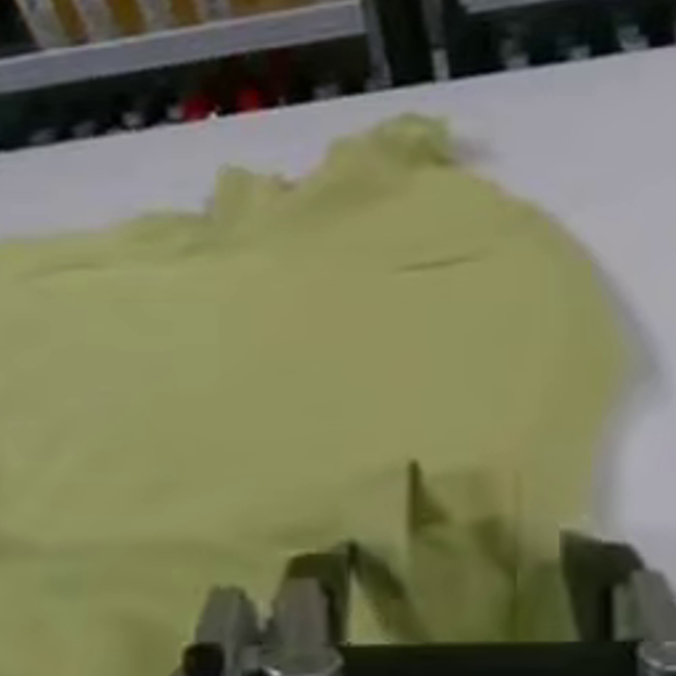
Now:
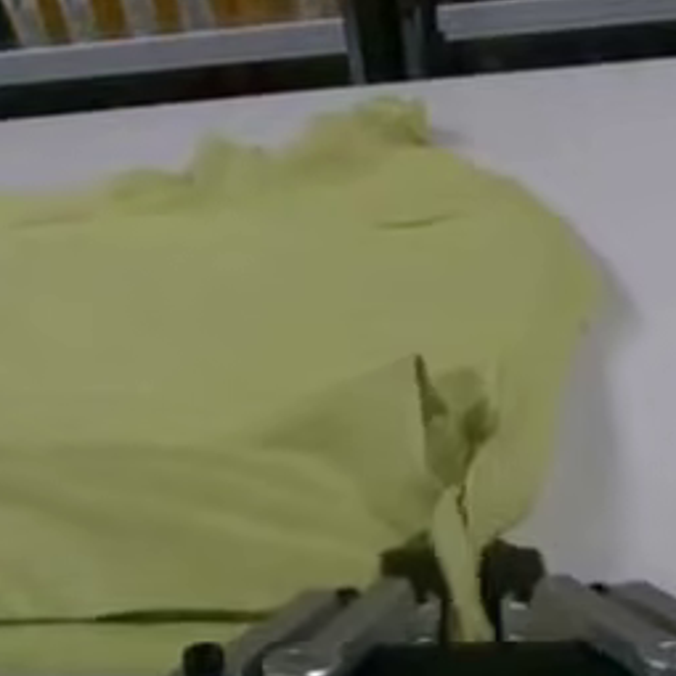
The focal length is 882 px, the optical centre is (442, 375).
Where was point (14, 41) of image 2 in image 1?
[33, 43]
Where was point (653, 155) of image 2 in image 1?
out of view
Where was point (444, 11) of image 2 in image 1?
out of view
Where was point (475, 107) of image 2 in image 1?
[496, 111]
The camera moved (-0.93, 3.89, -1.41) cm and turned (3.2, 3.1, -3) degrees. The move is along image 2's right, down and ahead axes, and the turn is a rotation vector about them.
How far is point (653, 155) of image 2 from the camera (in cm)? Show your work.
Same point in image 1: out of view, so can't triangulate
Estimated depth ~ 44.6 cm
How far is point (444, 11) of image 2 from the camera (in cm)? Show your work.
Same point in image 1: out of view, so can't triangulate
Estimated depth ~ 97.8 cm
